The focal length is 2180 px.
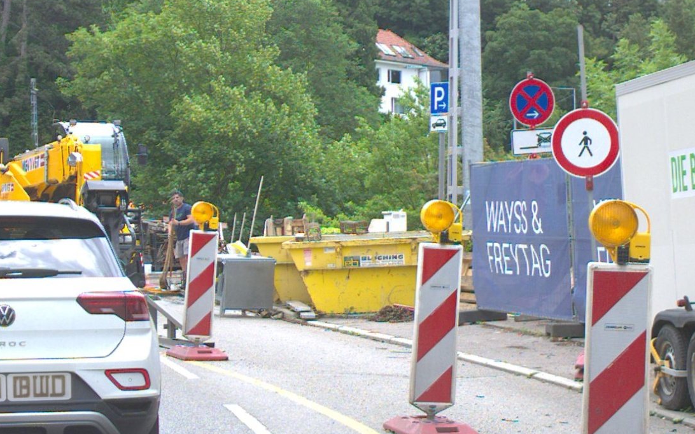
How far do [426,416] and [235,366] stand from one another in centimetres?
476

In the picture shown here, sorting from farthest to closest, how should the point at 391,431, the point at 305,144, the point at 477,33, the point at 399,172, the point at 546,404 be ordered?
the point at 305,144 > the point at 399,172 > the point at 477,33 > the point at 546,404 > the point at 391,431

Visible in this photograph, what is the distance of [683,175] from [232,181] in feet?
181

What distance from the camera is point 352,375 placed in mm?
19711

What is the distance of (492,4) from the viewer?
1320 inches

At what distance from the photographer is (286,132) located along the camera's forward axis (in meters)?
71.6

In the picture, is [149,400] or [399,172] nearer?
[149,400]

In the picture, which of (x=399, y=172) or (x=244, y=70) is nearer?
(x=399, y=172)

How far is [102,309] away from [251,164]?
65060mm

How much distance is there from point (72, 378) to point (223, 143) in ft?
199

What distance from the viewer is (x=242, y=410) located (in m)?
16.1

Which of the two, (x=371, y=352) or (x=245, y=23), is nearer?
(x=371, y=352)

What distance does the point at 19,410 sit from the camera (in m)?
10.7

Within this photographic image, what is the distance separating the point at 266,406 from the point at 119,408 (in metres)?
5.82

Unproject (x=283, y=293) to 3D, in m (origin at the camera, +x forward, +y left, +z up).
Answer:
(30.99, 0.91, -1.08)

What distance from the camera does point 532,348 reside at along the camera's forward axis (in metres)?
23.3

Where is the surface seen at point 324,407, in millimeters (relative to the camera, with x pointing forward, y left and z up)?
(16500, 173, -1432)

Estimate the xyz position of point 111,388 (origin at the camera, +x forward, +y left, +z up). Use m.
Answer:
(10.79, 1.17, -0.85)

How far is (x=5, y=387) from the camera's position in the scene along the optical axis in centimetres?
1079

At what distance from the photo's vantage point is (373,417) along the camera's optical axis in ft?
51.7

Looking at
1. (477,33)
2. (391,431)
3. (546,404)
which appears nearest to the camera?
(391,431)

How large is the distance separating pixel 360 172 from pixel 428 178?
11.1 metres

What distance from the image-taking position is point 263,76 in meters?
75.0
